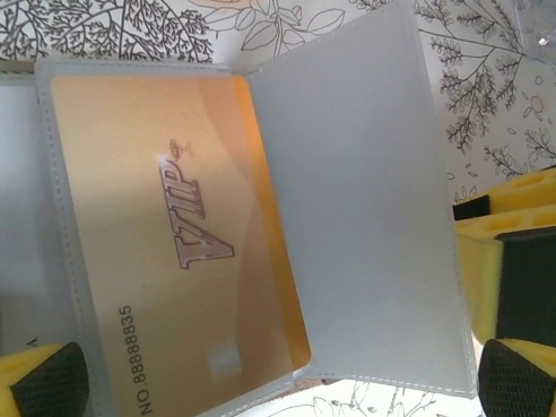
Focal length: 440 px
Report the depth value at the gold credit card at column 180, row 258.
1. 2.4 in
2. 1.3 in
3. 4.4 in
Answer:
3
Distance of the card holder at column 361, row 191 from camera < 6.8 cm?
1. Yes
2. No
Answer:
2
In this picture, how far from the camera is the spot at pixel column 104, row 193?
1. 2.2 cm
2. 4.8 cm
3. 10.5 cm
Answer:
3
